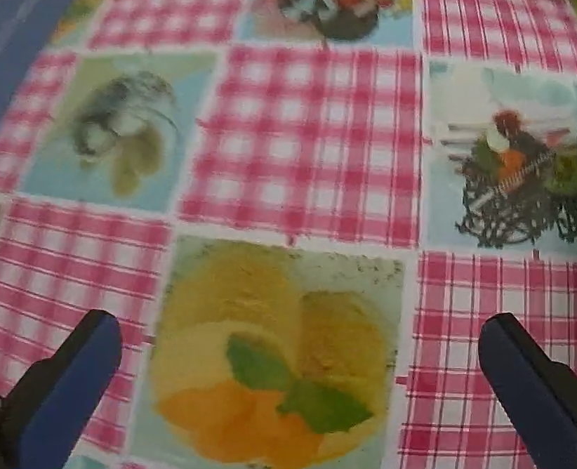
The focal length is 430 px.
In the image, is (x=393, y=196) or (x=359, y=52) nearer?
(x=393, y=196)

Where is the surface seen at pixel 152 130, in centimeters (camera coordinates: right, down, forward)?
(-8.2, -6.1, 24.5)

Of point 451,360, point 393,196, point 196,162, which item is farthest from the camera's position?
point 196,162

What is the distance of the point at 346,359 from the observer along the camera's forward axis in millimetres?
186

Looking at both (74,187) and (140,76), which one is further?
(140,76)

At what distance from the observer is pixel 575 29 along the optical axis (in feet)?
0.769

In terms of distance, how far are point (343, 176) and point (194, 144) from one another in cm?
8.6

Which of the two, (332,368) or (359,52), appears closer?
(332,368)

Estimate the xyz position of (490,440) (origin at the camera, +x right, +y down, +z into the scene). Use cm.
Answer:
(8.9, 9.5, 16.3)

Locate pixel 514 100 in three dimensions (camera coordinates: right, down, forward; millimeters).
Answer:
(135, -77, 222)

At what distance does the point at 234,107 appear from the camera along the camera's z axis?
244 mm

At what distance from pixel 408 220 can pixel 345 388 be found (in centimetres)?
8.6

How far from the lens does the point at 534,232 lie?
0.195 m

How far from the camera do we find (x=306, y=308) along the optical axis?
7.76 inches

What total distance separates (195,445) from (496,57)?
0.275 m

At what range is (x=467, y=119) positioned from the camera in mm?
223

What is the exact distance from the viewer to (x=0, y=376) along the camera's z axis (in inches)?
7.75

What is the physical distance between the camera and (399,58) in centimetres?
24.1

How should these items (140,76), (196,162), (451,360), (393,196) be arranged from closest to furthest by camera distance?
(451,360) → (393,196) → (196,162) → (140,76)

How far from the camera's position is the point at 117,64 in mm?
271

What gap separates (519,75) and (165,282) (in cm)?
23.8

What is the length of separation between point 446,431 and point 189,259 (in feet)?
0.482

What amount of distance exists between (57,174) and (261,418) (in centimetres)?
18.9
